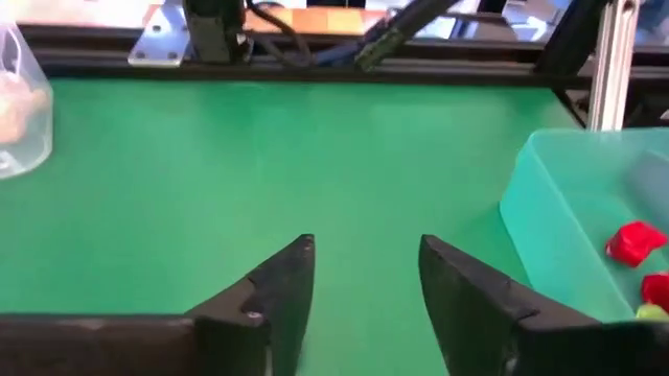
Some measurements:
Question: Should you shift left or right to be lined up with the tiny red pepper seen at column 638, row 239? Tell me briefly.
Answer: Easy: right.

Question: Should you shift left or right to be lined up with the teal basket seen at column 589, row 186? Tell me briefly.
Answer: Easy: right.

Question: How far forward along the gripper's axis does the teal basket seen at column 589, row 186 sit relative to the gripper's fingertips? Tell me briefly.
Answer: Roughly 16.2 centimetres ahead of the tips.

Question: What's the along-axis gap between the gripper tips and the tiny red pepper seen at column 638, row 239? Tell me briefly.
Answer: The tiny red pepper seen at column 638, row 239: 10.6 centimetres.

